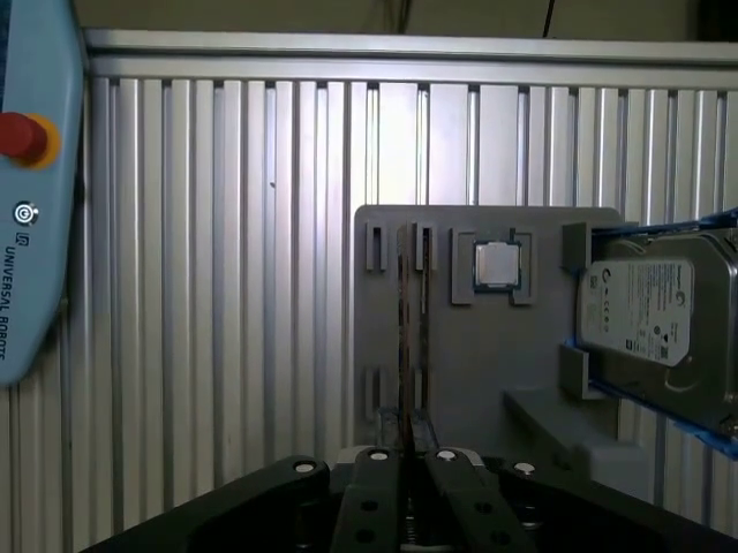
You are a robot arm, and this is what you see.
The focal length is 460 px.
How far away from the viewer does the hard drive @ <657, 293> sit? 257 mm.
How about the square silver processor chip @ <496, 258>, does it exceed 73 mm across? Nope.
